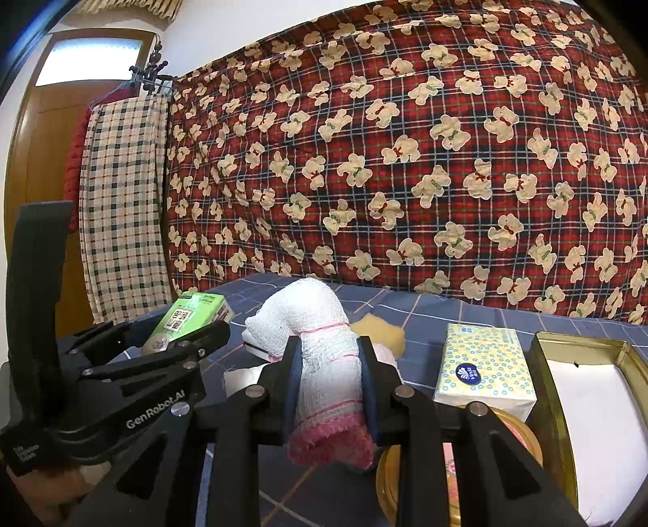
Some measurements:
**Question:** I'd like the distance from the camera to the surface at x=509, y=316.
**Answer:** Roughly 14.5 inches.

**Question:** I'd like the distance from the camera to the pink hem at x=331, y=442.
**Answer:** Roughly 3.0 inches.

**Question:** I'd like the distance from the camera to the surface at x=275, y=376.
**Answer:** Roughly 3.4 inches.

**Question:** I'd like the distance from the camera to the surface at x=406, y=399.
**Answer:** Roughly 2.8 inches.

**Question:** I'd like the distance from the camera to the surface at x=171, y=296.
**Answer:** Roughly 34.4 inches.

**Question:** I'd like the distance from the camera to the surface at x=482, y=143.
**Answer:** Roughly 13.2 inches.

